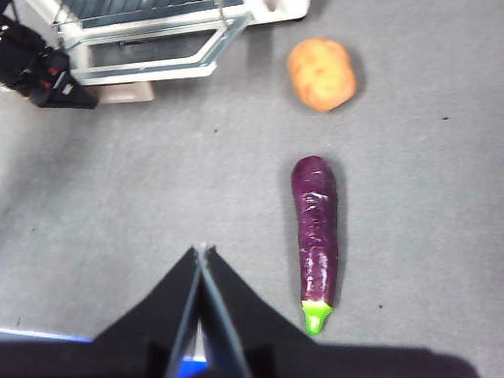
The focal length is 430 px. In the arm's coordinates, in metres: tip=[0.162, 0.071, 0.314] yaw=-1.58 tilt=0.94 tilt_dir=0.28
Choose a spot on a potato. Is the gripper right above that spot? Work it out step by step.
Potato: pixel (318, 63)
Going straight down, the gripper lands at: (324, 365)
Gap right in the picture ≈ 0.036 m
Gap up in the picture ≈ 0.281 m
Picture right, in the arm's axes = (cos(yaw), sin(yaw)) = (cos(-1.58), sin(-1.58)) = (-0.009, -1.000)
Picture up, in the arm's axes = (-sin(yaw), cos(yaw)) = (1.000, -0.009)
Move = gap right × picture right + gap up × picture up = 0.036 × (-0.009, -1.000) + 0.281 × (1.000, -0.009) = (0.281, -0.039) m
Goal = tip + move = (0.162, 0.071) + (0.281, -0.039) = (0.443, 0.032) m
Length of the move = √(0.281² + (-0.039)²) = 0.284 m
Lined up (within 0.02 m)? 0.284 ≥ 0.02, so no
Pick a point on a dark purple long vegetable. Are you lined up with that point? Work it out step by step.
Dark purple long vegetable: pixel (314, 184)
Going straight down, the gripper lands at: (324, 365)
Gap right in the picture ≈ 0.016 m (as if seen from straight overhead; perspective puts the point's pixel left of the landing spot)
Gap up in the picture ≈ 0.153 m
Picture right, in the arm's axes = (cos(yaw), sin(yaw)) = (cos(-1.58), sin(-1.58)) = (-0.009, -1.000)
Picture up, in the arm's axes = (-sin(yaw), cos(yaw)) = (1.000, -0.009)
Move = gap right × picture right + gap up × picture up = 0.016 × (-0.009, -1.000) + 0.153 × (1.000, -0.009) = (0.153, -0.017) m
Goal = tip + move = (0.162, 0.071) + (0.153, -0.017) = (0.315, 0.054) m
Length of the move = √(0.153² + (-0.017)²) = 0.154 m
Lined up (within 0.02 m)? 0.154 ≥ 0.02, so no
